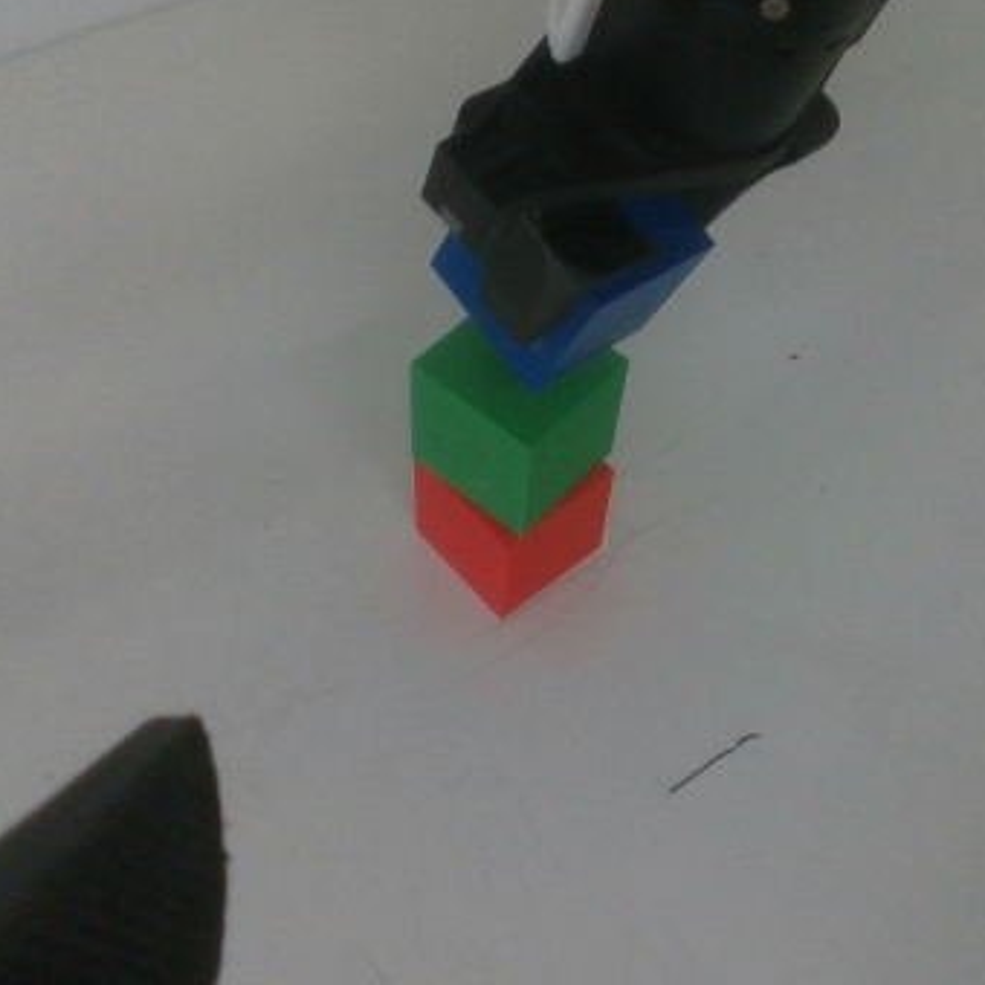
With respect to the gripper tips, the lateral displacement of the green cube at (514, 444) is 27 mm to the left.
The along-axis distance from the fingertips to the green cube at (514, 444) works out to 279 mm.
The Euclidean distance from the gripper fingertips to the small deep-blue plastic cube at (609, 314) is 246 mm.
